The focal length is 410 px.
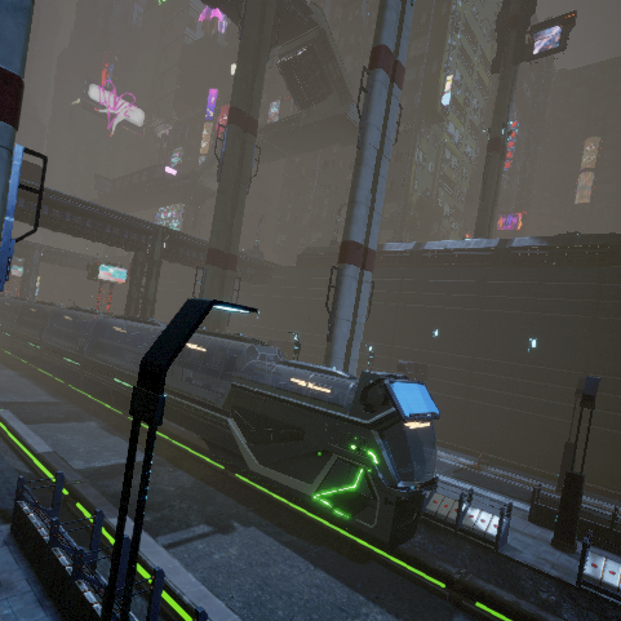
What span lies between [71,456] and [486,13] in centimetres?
6810

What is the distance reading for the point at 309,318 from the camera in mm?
37414

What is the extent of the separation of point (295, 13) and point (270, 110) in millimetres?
33213

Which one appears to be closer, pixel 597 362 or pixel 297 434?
pixel 297 434

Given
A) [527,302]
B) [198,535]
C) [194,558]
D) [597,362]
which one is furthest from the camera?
[527,302]

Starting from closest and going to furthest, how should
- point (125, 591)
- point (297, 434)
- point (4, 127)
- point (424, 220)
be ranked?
point (125, 591) → point (4, 127) → point (297, 434) → point (424, 220)

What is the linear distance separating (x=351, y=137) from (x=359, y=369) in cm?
2444

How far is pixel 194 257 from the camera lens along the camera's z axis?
1345 inches

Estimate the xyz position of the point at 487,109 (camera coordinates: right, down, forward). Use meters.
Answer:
(23.83, -27.23, 61.09)

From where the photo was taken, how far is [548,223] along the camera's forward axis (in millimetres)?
82297

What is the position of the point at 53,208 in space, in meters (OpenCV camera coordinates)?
(-16.61, -6.52, 25.87)

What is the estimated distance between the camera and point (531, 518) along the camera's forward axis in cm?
1549

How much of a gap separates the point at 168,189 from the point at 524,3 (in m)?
43.9

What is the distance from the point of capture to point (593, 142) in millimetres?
80334

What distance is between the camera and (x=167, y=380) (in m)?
19.6

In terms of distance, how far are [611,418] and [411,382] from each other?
1656 cm

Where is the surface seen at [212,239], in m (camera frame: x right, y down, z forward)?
(-6.33, -4.44, 26.27)

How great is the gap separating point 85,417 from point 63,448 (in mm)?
5861

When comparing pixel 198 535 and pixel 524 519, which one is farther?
pixel 524 519

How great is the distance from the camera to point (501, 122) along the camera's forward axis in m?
32.8

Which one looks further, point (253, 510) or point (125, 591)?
point (253, 510)

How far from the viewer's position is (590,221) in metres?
77.3

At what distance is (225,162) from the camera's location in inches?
1047
